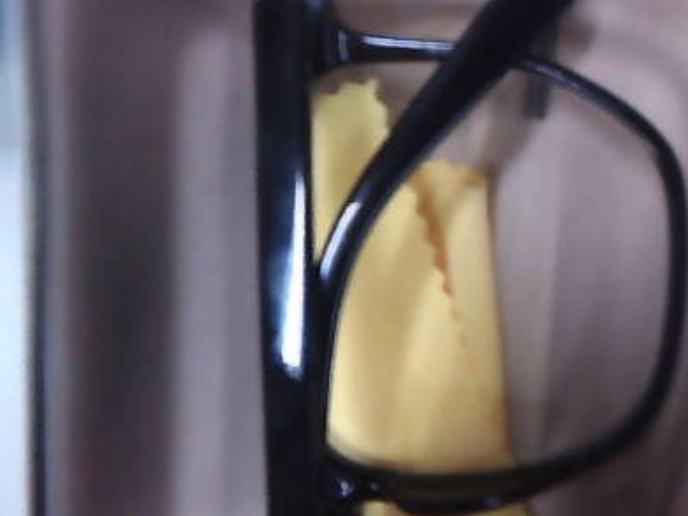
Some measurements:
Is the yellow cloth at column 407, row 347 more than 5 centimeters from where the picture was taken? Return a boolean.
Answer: true
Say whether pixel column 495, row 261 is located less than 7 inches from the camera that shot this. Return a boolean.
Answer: true
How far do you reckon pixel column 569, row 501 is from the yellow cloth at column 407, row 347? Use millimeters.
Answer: 35
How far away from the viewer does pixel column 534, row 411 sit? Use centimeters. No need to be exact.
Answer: 11
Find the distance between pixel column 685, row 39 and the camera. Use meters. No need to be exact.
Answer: 0.11
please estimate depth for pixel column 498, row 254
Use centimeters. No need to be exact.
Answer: 11
